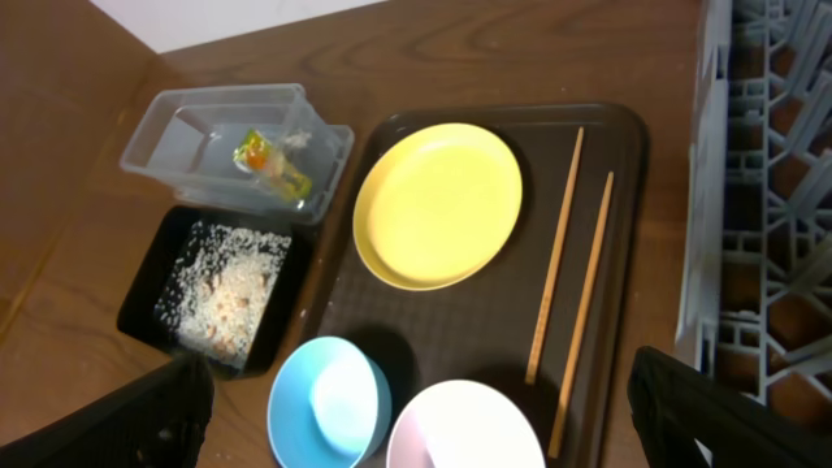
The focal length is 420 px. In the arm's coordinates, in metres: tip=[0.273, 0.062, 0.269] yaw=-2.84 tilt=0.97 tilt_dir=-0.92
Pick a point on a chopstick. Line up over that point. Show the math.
Chopstick: pixel (607, 189)
Going straight down, the gripper lands at: (577, 422)
Error right in the picture: about 0.054 m
Error up in the picture: about 0.184 m
Picture right, in the arm's axes = (cos(yaw), sin(yaw)) = (cos(-2.84), sin(-2.84)) = (-0.955, -0.297)
Picture up, in the arm's axes = (-sin(yaw), cos(yaw)) = (0.297, -0.955)
Move = error right * picture right + error up * picture up = 0.054 * (-0.955, -0.297) + 0.184 * (0.297, -0.955) = (0.003, -0.192) m
Goal = tip + move = (0.273, 0.062) + (0.003, -0.192) = (0.276, -0.130) m
Length of the move = sqrt(0.003^2 + (-0.192)^2) = 0.192 m
Already lined up (within 0.02 m)? 0.192 >= 0.02, so no
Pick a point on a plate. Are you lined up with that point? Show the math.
Plate: pixel (440, 195)
Going straight down, the gripper lands at: (577, 422)
Error right in the picture: about -0.102 m
Error up in the picture: about 0.219 m
Picture right, in the arm's axes = (cos(yaw), sin(yaw)) = (cos(-2.84), sin(-2.84)) = (-0.955, -0.297)
Picture up, in the arm's axes = (-sin(yaw), cos(yaw)) = (0.297, -0.955)
Move = error right * picture right + error up * picture up = -0.102 * (-0.955, -0.297) + 0.219 * (0.297, -0.955) = (0.162, -0.179) m
Goal = tip + move = (0.273, 0.062) + (0.162, -0.179) = (0.435, -0.117) m
Length of the move = sqrt(0.162^2 + (-0.179)^2) = 0.241 m
Lined up (within 0.02 m)? 0.241 >= 0.02, so no
